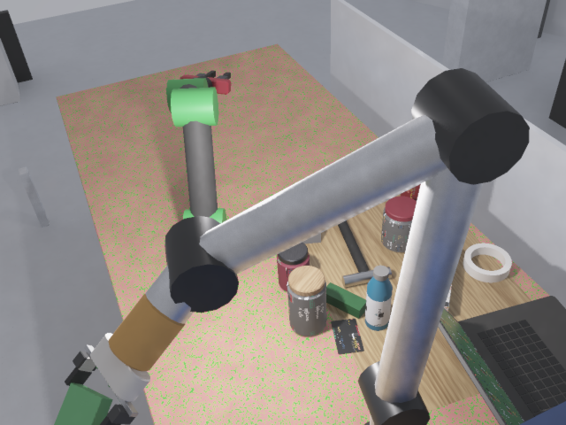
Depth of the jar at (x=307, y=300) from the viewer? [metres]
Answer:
1.13
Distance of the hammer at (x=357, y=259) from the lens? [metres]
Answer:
1.34
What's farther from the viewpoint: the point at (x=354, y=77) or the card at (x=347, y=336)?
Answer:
point at (x=354, y=77)
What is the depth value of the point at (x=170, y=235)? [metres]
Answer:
0.73
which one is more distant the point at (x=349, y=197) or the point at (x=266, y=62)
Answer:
point at (x=266, y=62)
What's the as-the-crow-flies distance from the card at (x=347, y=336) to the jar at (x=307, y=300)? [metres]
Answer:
0.14
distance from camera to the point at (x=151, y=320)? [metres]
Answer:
0.70
